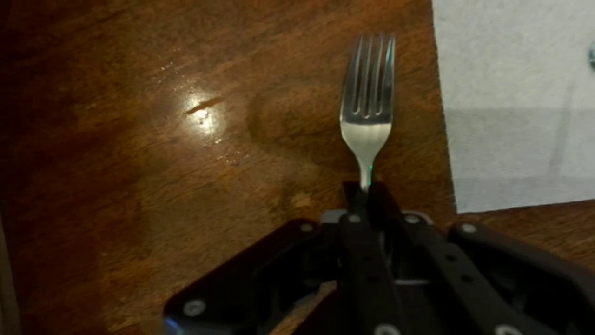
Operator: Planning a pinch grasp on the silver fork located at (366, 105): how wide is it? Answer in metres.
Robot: 0.024 metres
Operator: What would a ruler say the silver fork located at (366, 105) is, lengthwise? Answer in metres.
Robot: 0.070 metres
